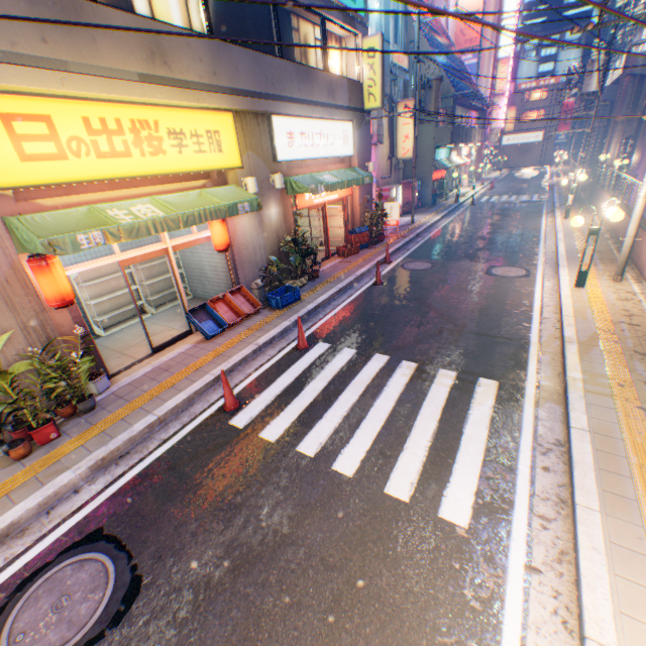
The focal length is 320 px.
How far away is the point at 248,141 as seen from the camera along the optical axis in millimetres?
9445

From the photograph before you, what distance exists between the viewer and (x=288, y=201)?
447 inches

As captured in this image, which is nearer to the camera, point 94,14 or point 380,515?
point 380,515

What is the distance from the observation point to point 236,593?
11.5ft

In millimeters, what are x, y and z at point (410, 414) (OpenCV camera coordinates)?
(1533, 1604, 5672)

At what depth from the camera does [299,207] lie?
38.9 ft

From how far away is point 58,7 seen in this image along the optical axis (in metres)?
5.29

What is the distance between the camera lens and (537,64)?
71.8 metres

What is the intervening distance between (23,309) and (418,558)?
7.09m

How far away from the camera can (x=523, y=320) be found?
8.28m

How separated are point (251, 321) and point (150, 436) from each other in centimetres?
422

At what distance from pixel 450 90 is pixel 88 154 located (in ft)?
79.5

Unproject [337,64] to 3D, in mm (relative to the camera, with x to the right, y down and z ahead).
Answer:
(595, -10521, 13125)

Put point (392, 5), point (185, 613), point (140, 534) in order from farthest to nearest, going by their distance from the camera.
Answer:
point (392, 5), point (140, 534), point (185, 613)

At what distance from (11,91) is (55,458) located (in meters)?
5.86

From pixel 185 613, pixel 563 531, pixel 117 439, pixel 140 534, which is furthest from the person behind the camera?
pixel 117 439

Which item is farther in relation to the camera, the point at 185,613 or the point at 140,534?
the point at 140,534

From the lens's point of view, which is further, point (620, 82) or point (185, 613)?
point (620, 82)

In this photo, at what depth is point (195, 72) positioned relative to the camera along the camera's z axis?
293 inches

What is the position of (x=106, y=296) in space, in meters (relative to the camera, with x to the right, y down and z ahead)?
(-6.28, -0.78, 9.38)

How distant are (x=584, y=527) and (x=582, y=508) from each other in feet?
0.82

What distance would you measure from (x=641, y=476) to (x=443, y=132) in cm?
2527

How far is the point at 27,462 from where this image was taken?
17.1 ft
